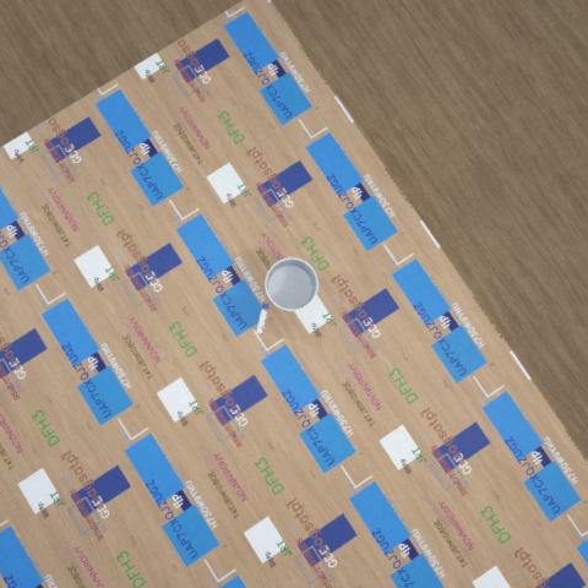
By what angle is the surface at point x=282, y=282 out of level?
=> 0°
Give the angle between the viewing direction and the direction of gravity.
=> 5°
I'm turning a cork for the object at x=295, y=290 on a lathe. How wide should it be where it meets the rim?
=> 0.07 m
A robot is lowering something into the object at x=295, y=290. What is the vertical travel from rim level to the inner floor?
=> 0.05 m
